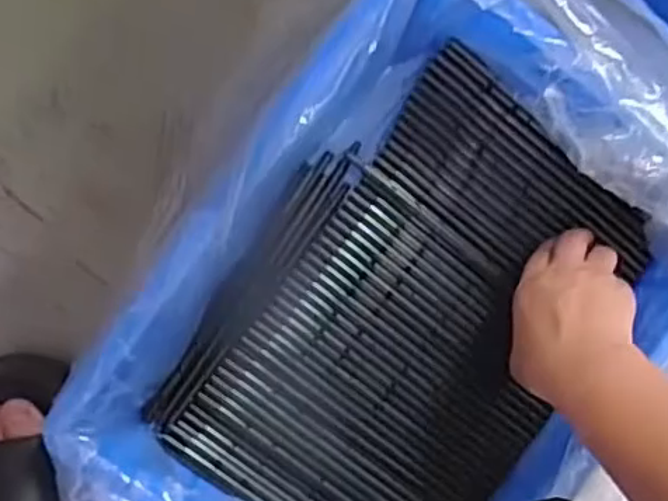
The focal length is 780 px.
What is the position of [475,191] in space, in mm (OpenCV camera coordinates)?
(110, -44, 605)

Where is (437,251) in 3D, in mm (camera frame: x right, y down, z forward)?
(80, 2, 601)

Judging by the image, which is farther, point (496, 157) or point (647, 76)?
point (496, 157)

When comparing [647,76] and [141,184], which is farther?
[141,184]

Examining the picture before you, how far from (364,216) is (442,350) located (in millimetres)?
117

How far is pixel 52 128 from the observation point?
63.7 centimetres

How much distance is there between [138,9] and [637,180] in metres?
0.39

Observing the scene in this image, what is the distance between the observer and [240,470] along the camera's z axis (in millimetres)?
586

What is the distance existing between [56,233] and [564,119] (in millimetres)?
383

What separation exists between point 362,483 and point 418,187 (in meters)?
0.23

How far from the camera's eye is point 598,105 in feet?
1.67

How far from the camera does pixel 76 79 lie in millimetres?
640

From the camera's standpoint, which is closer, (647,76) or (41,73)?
(647,76)

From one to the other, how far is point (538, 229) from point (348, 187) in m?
0.15

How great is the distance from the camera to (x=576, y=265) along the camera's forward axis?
1.682 ft

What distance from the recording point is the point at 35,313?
0.63 m

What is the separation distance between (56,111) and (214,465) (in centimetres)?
28.7

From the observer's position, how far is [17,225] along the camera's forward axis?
0.63 meters

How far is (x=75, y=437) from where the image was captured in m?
0.51

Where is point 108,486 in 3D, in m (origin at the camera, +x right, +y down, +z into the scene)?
(-0.142, 0.151, 0.504)

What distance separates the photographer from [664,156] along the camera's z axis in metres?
0.49
